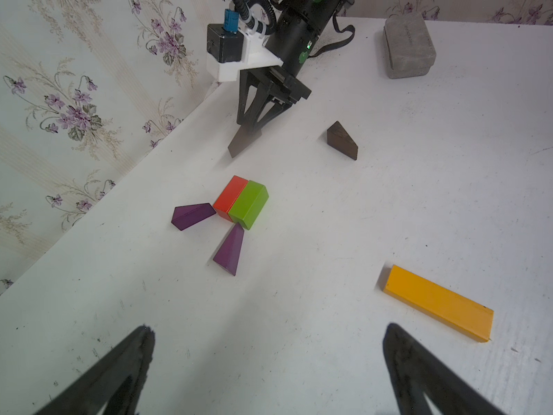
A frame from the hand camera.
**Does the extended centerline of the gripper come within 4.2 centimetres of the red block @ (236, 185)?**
No.

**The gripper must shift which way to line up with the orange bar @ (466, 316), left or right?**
Right.

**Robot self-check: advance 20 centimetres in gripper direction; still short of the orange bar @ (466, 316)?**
No.

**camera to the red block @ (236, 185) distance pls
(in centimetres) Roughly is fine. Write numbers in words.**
Thirty-six centimetres.

